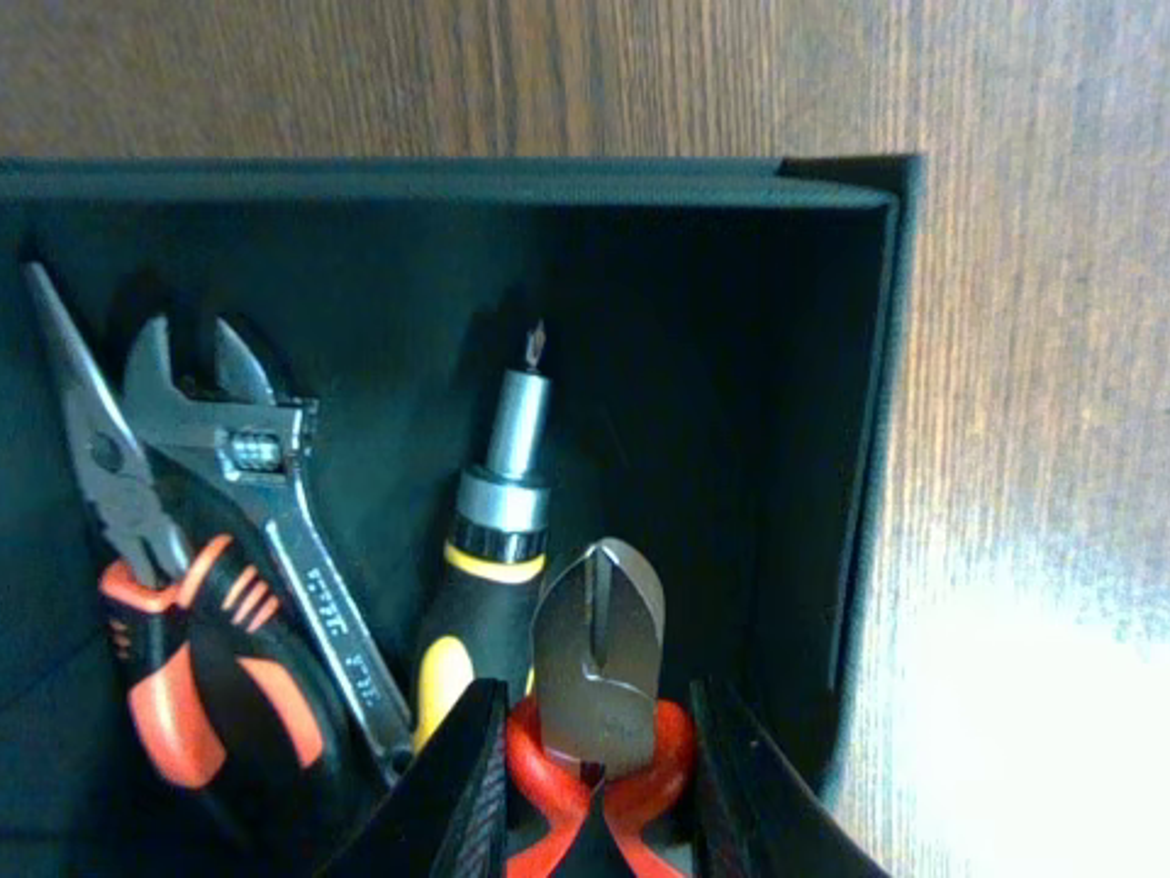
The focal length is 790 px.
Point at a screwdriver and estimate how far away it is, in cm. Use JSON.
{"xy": [493, 549], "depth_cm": 18.4}
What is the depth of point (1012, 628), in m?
0.22
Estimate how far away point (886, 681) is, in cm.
22.2
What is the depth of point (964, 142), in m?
0.18
